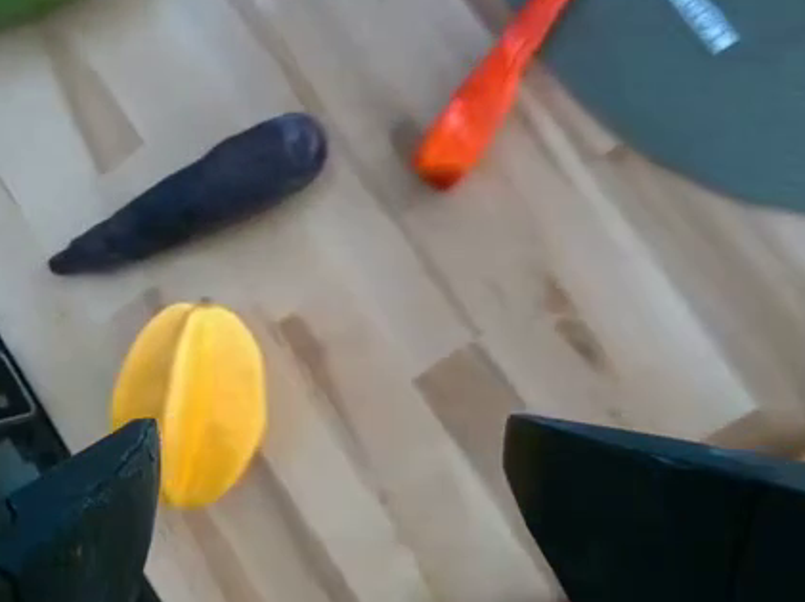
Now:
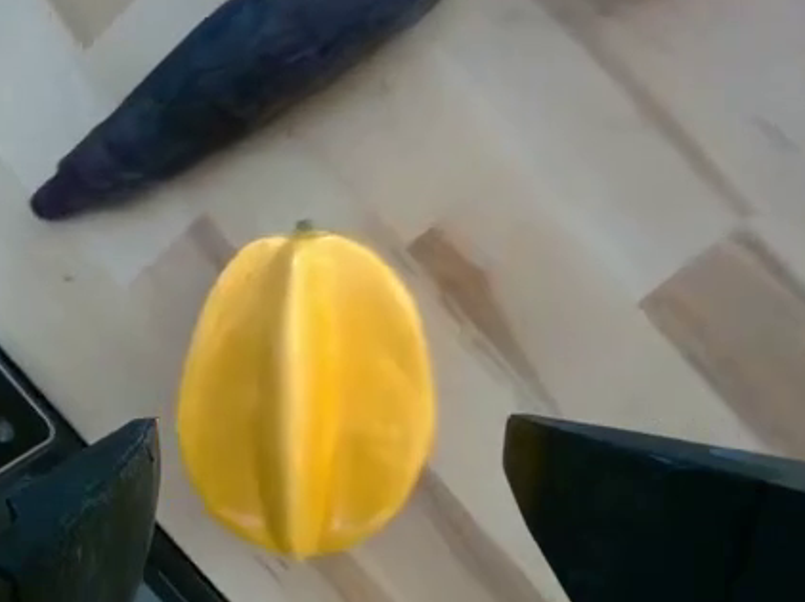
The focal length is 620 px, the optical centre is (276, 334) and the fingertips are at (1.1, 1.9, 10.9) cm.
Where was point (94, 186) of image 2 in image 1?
[90, 258]
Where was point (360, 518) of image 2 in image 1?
[213, 484]
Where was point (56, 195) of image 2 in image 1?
[66, 260]
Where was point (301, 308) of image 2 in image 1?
[189, 344]
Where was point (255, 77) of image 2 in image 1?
[194, 211]
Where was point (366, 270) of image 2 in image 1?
[234, 330]
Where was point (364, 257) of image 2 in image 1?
[233, 322]
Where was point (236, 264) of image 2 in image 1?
[159, 317]
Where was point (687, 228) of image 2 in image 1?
[443, 337]
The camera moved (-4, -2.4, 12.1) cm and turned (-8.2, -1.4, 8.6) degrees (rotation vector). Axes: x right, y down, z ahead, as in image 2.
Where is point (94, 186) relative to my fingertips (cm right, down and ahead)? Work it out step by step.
Match in image 1: (90, 258)
Lens distortion: small
With the camera's turn undone = (90, 258) rotated by (8.2, 1.4, -8.6) degrees = (86, 195)
Disparity in y = 195 − 186 = 9 px, too small to triangulate
Depth by eye ≈ 20.4 cm
Right of the camera = (x − centre x) × depth / focal length = (94 − 276) × 20.4 / 620 = -6.0 cm
Down from the camera = (y − centre y) × depth / focal length = (186 − 334) × 20.4 / 620 = -4.9 cm
From the fingertips = (right, down, depth) − fingertips = (-6.0, -4.9, 20.4) − (1.1, 1.9, 10.9) = (-7.1, -6.8, 9.5) cm
Between the fingers? no
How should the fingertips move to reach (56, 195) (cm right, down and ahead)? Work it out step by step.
Match in image 1: (66, 260)
Lens distortion: small
With the camera's turn undone = (66, 260) rotated by (8.2, 1.4, -8.6) degrees = (62, 201)
Disparity in x = 62 − 56 = 6 px, too small to triangulate
Depth by eye ≈ 21.1 cm
Right of the camera = (x − centre x) × depth / focal length = (56 − 276) × 21.1 / 620 = -7.5 cm
Down from the camera = (y − centre y) × depth / focal length = (195 − 334) × 21.1 / 620 = -4.7 cm
From the fingertips = (right, down, depth) − fingertips = (-7.5, -4.7, 21.1) − (1.1, 1.9, 10.9) = (-8.6, -6.6, 10.2) cm
Between the fingers? no
